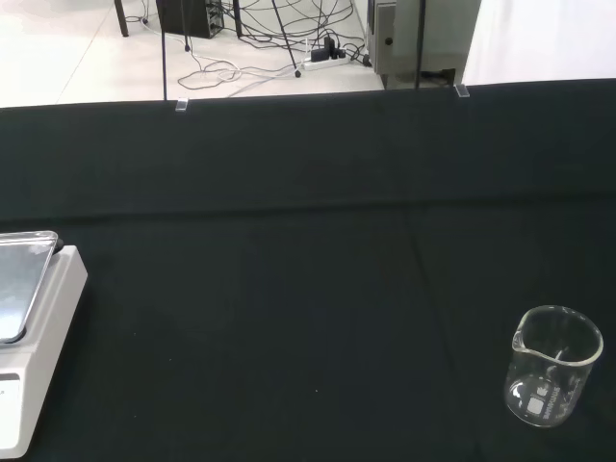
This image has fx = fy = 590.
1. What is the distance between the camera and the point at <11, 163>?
Maybe 0.902 m.
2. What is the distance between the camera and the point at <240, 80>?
Maybe 2.628 m.
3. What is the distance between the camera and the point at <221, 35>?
Maybe 2.996 m.
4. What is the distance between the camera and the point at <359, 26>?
Maybe 3.010 m.
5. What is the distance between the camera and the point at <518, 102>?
Maybe 1.018 m.
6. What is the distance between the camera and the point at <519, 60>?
Maybe 1.654 m.
